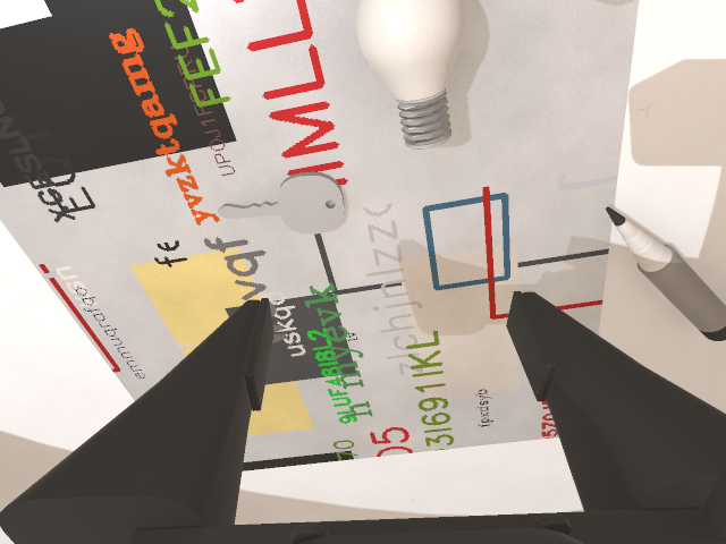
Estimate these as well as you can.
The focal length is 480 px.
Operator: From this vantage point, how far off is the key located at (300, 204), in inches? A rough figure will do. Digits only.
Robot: 8
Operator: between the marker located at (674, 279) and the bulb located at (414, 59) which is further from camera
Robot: marker
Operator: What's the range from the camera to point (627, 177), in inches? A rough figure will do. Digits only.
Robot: 8
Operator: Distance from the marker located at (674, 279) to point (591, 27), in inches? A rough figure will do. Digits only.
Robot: 4
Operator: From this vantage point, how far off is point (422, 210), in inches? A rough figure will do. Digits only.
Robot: 8
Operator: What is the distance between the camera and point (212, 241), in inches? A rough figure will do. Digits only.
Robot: 8
